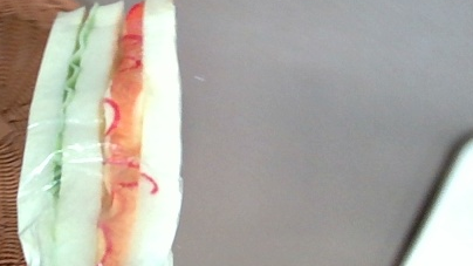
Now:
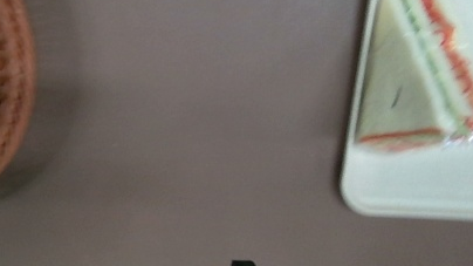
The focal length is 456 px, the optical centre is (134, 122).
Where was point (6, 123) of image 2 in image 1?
hidden
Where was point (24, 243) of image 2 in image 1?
out of view
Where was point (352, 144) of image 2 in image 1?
out of view
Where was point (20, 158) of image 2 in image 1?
hidden
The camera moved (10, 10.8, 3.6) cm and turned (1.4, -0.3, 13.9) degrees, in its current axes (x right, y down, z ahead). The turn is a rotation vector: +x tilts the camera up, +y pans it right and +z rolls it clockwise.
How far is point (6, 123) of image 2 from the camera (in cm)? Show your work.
Same point in image 1: hidden, so can't triangulate
Estimated depth ~ 38.3 cm
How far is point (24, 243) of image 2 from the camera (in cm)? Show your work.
Same point in image 1: out of view, so can't triangulate
Estimated depth ~ 47.3 cm
